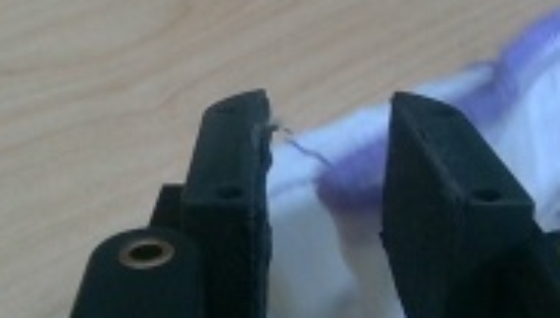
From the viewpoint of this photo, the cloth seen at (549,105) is 6.5 inches away.
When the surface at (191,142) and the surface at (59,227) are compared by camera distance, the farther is the surface at (191,142).
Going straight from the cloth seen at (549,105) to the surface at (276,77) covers 4.8 inches.
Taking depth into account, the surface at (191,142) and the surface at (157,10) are 2.9 inches apart.
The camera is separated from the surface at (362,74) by 10.8 inches.
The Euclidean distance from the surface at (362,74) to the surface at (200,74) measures 2.7 inches.
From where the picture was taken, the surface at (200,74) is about 10.1 inches away.
